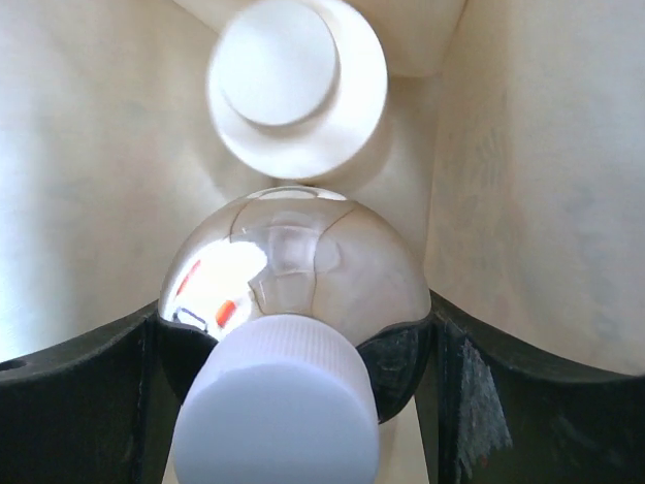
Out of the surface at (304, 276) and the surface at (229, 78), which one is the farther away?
the surface at (229, 78)

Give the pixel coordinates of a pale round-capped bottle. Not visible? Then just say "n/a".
(296, 82)

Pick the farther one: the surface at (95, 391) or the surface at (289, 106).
the surface at (289, 106)

